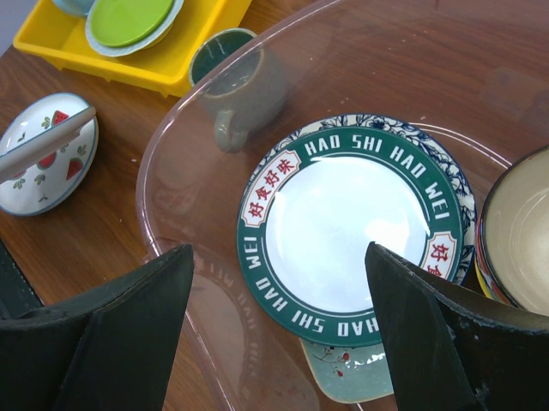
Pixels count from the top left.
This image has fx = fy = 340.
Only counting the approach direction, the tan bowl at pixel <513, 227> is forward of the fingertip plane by 5.2 cm.
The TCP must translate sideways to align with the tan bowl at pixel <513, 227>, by 15.6 cm to the right.
